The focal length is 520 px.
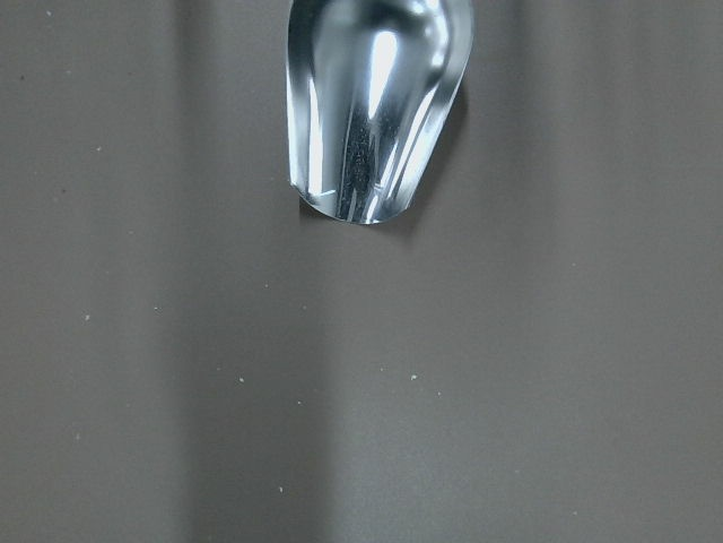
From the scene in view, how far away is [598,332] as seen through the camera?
30.9 centimetres

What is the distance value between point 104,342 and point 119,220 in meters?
0.077

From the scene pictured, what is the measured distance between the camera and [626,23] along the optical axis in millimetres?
308

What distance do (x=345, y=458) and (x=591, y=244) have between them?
195mm

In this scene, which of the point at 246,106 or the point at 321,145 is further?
the point at 246,106

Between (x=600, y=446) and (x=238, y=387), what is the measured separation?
0.219 meters

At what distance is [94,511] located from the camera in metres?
0.326

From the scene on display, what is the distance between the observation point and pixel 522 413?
311 millimetres

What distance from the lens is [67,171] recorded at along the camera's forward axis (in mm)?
327

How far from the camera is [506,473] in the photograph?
31.2cm

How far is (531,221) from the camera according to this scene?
1.021 ft

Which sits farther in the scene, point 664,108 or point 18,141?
point 18,141

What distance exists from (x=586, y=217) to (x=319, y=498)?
0.233 m

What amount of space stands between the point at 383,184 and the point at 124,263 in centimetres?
16.8

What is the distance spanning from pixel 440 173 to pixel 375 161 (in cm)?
4.4

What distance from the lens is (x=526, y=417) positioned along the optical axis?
0.311m

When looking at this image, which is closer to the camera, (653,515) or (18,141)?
(653,515)

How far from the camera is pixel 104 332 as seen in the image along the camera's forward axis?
32.6 cm

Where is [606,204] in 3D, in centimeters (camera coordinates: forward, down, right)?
(30.9, -3.9, 14.4)

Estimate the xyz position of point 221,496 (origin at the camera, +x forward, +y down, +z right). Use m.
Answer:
(0.322, 0.139, -0.087)

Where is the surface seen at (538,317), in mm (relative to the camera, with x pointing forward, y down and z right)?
(311, 28, 104)
